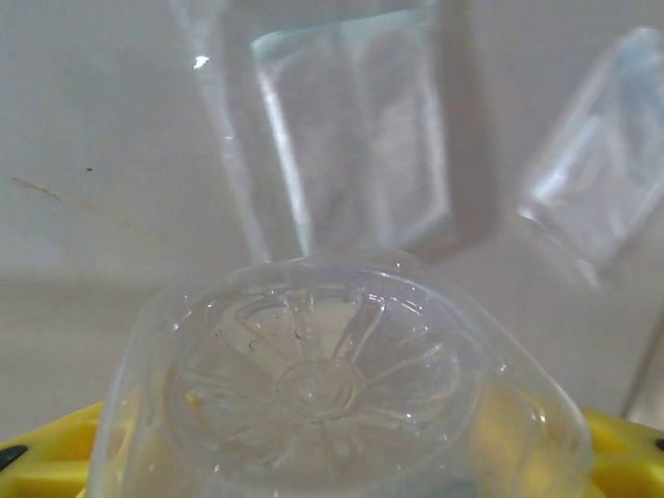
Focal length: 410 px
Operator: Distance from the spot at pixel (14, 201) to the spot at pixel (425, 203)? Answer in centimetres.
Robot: approximately 14.0 cm
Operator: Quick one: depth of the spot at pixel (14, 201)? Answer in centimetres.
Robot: approximately 11.5 cm
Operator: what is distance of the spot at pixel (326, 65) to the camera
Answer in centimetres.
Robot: approximately 13.6 cm
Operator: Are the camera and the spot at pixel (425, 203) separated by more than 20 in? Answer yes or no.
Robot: no
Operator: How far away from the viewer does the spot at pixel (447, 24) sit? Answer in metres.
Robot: approximately 0.153 m
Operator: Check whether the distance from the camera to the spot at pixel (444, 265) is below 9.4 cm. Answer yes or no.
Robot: no
